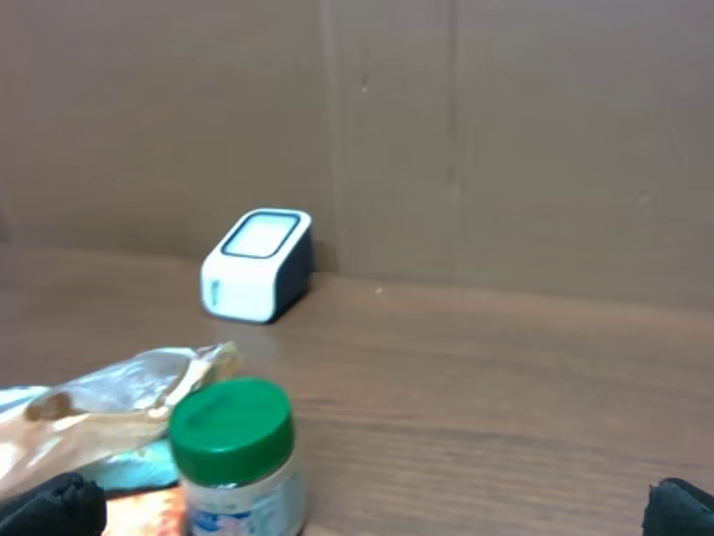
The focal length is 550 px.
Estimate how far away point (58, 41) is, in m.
0.735
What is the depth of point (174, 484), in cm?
35.4
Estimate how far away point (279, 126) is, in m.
0.657
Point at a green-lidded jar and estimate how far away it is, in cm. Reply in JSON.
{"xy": [232, 426], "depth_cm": 28.7}
